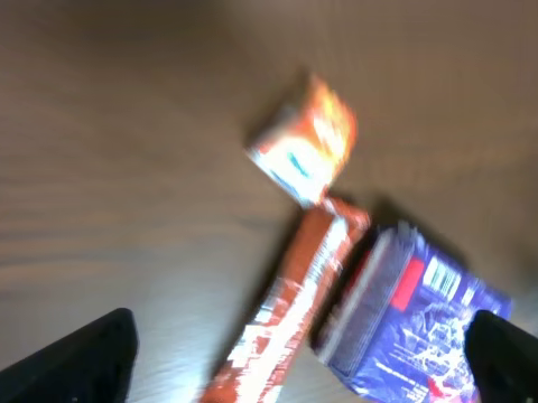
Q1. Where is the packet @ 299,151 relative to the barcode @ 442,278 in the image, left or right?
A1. left

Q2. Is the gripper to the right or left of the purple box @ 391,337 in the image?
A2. left

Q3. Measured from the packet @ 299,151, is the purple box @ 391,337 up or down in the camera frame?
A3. down

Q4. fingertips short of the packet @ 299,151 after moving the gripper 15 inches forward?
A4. No

